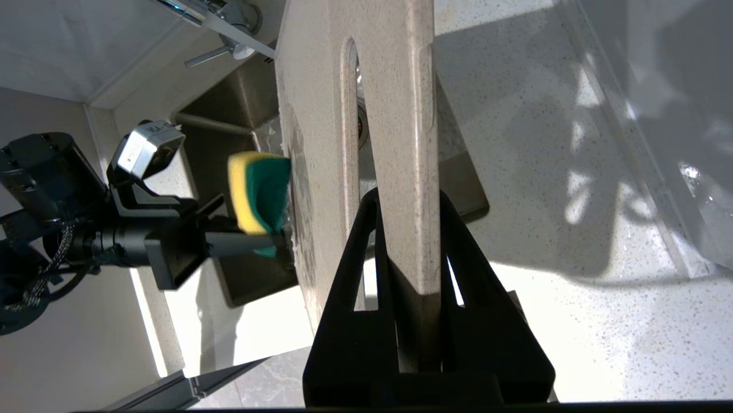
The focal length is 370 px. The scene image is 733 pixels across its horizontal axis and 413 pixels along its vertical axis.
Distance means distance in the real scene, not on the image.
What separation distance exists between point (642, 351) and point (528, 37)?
39.9 centimetres

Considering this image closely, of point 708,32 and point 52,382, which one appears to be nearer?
point 708,32

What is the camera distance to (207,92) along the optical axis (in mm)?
703

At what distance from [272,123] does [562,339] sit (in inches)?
29.32

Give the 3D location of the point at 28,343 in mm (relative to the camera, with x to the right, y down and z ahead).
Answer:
(-561, 225, 598)

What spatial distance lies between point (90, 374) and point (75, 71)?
57.9cm

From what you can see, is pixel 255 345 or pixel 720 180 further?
pixel 255 345

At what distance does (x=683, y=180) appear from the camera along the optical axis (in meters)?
0.383

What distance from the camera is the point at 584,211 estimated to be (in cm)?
43.5

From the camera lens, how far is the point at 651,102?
1.296 ft

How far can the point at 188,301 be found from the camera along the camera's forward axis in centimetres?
74.9

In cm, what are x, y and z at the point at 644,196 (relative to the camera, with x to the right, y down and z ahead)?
(31.6, -1.3, 40.7)

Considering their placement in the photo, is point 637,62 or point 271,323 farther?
point 271,323

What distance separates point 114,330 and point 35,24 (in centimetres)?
55.5

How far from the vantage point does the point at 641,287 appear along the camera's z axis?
413mm

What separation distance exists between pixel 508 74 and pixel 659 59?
15.8cm

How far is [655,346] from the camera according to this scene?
1.341 feet

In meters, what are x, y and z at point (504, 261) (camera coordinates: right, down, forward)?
(0.181, 0.070, 0.477)

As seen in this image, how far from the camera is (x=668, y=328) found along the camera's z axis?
404 mm

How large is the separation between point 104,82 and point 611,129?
0.928 meters

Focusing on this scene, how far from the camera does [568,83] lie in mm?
436
